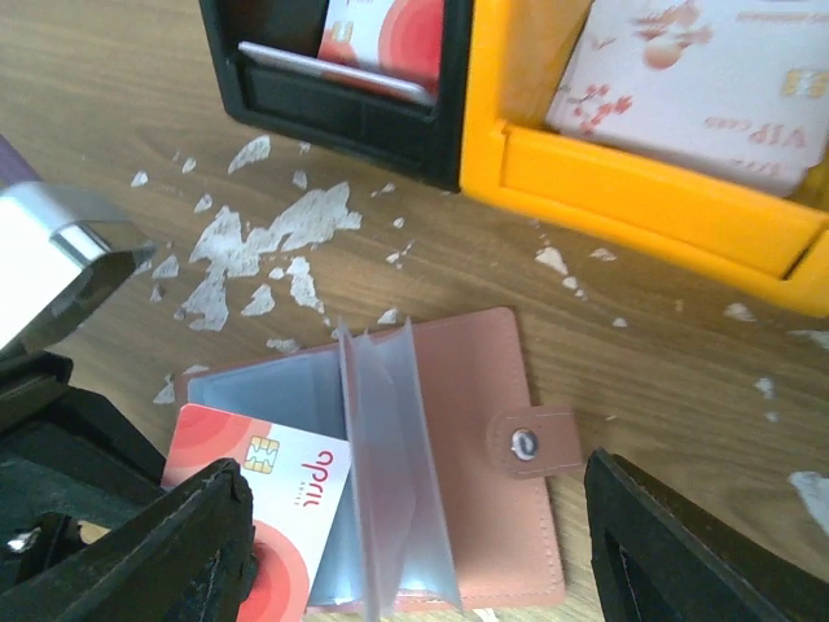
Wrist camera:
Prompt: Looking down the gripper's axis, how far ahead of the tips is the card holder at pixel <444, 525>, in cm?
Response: about 5.9 cm

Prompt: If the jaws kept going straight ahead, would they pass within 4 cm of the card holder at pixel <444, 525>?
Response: no

